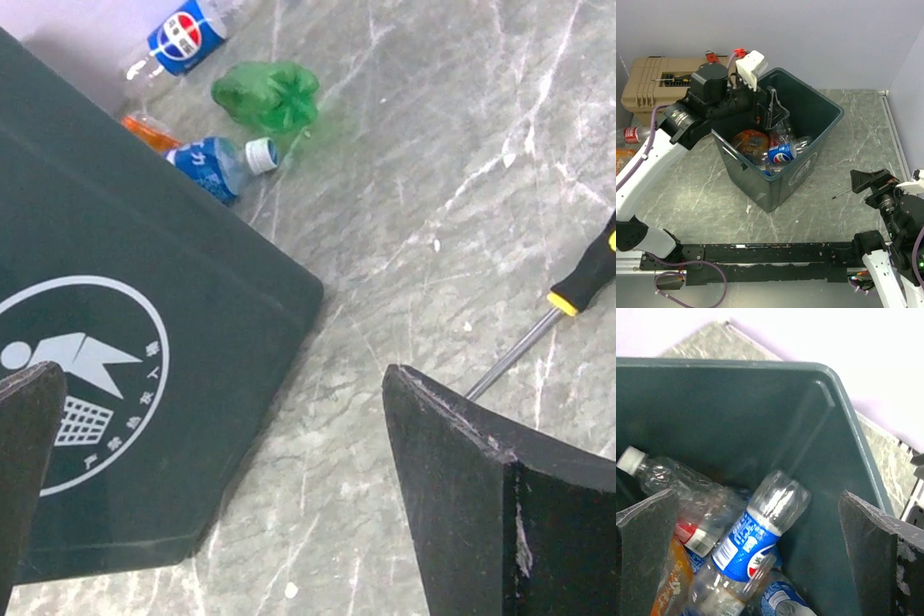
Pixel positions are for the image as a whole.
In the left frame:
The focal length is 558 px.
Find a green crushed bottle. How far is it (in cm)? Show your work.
Position in the image: (269, 96)
Endpoints: (265, 63), (265, 132)
Size in the image = 132 - 63 = 69 px
True size: about 5.9 cm
Depth = focal length * true size / size in the image = 558 * 5.9 / 69 = 47.7 cm
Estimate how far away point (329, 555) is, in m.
0.38
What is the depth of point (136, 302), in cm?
30.6
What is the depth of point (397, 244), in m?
0.42
